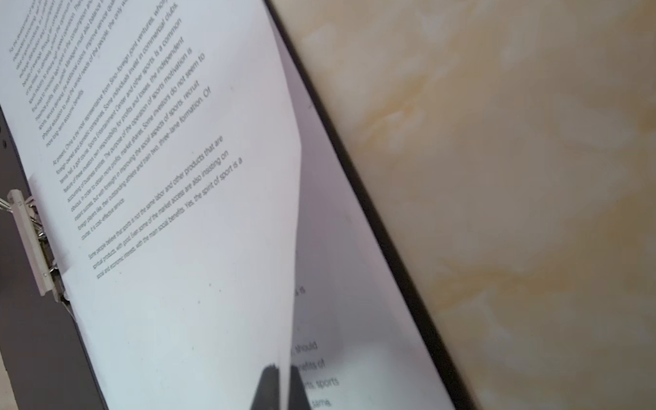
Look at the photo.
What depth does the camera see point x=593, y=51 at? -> Around 8.0 centimetres.
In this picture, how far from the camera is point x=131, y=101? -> 14.7 centimetres, roughly.
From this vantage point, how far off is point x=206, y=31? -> Looks like 12.2 centimetres.
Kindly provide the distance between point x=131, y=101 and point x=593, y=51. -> Roughly 16.8 centimetres in a straight line.
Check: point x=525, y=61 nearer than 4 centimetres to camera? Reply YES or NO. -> NO
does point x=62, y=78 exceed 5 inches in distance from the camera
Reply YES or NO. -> YES
